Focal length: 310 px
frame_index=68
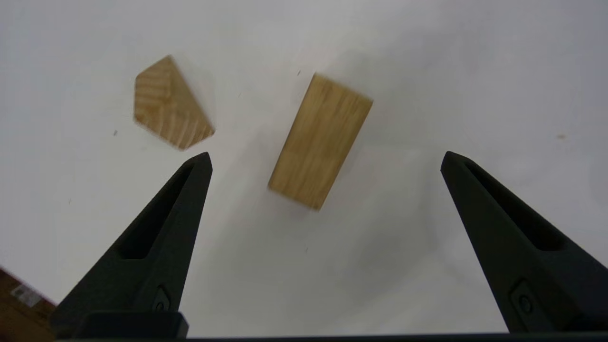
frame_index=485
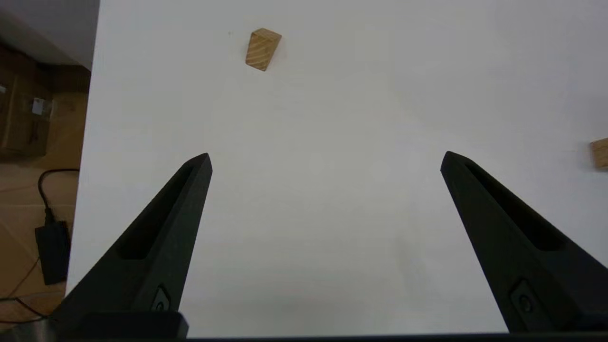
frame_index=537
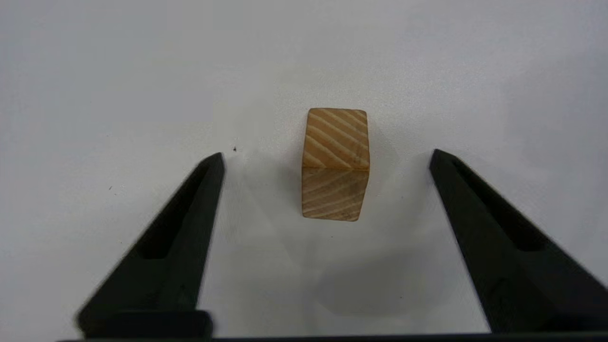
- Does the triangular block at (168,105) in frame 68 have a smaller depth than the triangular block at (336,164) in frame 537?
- Nope
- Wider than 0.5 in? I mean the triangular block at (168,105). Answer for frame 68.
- Yep
